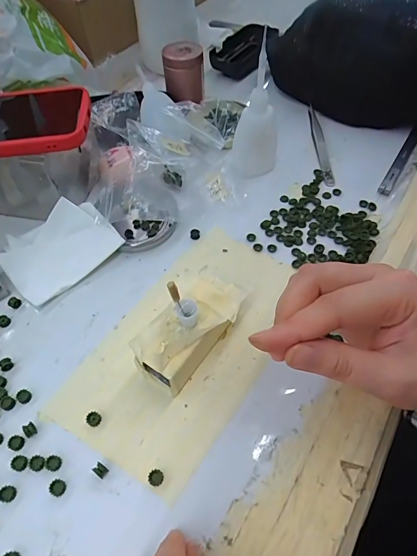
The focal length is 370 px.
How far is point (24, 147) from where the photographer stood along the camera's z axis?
0.934 feet

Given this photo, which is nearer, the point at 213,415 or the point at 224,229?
the point at 213,415

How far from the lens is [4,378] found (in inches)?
10.30

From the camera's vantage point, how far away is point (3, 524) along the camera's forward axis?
0.214 m

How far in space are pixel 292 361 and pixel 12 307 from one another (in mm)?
228

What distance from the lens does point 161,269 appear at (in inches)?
12.38

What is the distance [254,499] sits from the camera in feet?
0.715

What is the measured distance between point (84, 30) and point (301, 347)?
51.0 centimetres

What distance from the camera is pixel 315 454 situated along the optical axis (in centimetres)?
23.1

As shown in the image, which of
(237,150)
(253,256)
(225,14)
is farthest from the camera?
(225,14)

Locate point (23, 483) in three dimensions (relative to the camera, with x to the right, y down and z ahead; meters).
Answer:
(-0.111, 0.124, 0.225)

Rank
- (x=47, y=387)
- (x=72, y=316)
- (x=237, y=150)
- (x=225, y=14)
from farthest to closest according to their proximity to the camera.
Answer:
(x=225, y=14), (x=237, y=150), (x=72, y=316), (x=47, y=387)

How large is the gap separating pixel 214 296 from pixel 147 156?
0.495 ft

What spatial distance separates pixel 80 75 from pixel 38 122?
0.074 metres

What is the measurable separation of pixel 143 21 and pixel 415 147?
14.08 inches

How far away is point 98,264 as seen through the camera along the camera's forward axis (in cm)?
31.6

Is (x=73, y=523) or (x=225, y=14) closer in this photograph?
(x=73, y=523)

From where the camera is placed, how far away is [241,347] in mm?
271

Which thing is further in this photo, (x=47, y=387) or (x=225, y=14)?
(x=225, y=14)

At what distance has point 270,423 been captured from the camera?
0.791 ft

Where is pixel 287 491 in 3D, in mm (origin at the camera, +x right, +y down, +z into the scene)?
(46, 126, 220)

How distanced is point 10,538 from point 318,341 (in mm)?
204

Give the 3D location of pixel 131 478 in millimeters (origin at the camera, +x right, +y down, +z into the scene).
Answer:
(-46, 121, 226)
